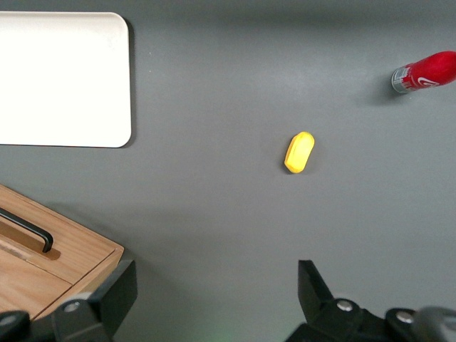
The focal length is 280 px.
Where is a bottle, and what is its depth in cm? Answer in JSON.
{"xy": [426, 71], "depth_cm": 44.4}
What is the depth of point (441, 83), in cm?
43.5
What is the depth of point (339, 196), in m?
0.582
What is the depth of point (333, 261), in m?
0.607
